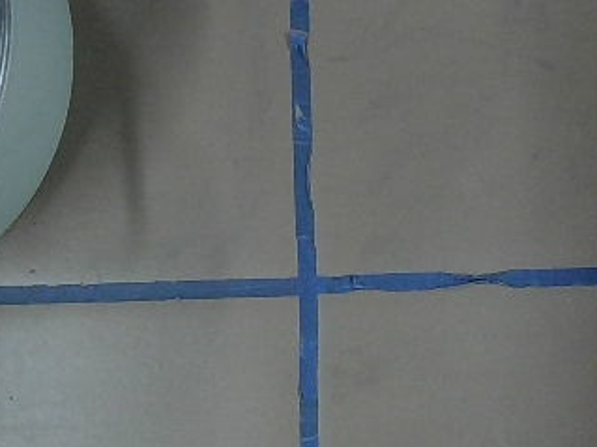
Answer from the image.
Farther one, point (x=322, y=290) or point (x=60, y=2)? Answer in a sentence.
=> In terms of distance to the camera, between point (x=322, y=290) and point (x=60, y=2) the larger belongs to point (x=322, y=290).
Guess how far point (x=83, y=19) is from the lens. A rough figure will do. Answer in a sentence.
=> The camera sees point (x=83, y=19) at a depth of 45 cm.
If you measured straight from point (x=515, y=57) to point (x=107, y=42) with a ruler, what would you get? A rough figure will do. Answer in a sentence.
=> The estimated distance from point (x=107, y=42) to point (x=515, y=57) is 21 cm.
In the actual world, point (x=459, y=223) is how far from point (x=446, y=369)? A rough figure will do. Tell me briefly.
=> Straight-line distance, point (x=459, y=223) to point (x=446, y=369): 8 cm.
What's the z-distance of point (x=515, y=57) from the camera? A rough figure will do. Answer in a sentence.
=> The distance from the camera to point (x=515, y=57) is 46 cm.
